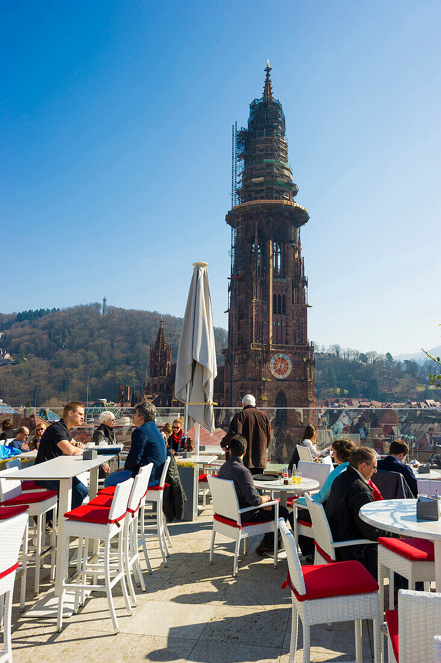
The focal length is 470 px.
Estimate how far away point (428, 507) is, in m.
2.883
